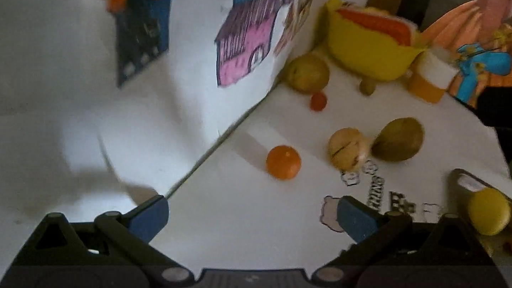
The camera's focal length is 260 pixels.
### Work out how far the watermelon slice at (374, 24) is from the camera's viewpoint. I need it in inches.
The range from the camera to the watermelon slice at (374, 24) is 15.8 in.

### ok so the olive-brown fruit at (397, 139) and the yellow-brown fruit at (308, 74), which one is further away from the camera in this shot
Checking the olive-brown fruit at (397, 139) against the yellow-brown fruit at (308, 74), the farther from the camera turns out to be the yellow-brown fruit.

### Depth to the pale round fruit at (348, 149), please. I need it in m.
Relative to the camera, the pale round fruit at (348, 149) sits at a depth of 0.254 m.

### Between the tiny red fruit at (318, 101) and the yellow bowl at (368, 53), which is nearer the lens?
Between the tiny red fruit at (318, 101) and the yellow bowl at (368, 53), the nearer to the camera turns out to be the tiny red fruit.

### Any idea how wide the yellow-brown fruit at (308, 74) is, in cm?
The physical width of the yellow-brown fruit at (308, 74) comes out to 5.8 cm.

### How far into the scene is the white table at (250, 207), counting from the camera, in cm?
The camera sees the white table at (250, 207) at a depth of 21.9 cm.

